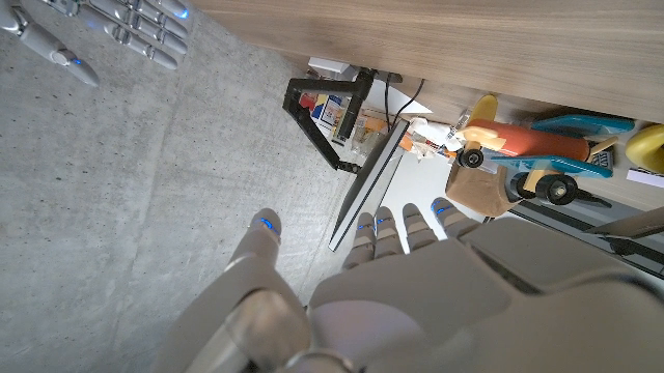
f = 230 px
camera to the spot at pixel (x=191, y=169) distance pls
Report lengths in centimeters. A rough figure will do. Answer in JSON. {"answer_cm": 92}
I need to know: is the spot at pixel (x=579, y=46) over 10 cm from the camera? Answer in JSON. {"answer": true}
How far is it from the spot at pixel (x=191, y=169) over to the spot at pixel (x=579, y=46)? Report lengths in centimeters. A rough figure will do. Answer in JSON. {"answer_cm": 107}
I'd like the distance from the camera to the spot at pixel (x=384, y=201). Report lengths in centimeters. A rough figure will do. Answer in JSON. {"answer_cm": 237}
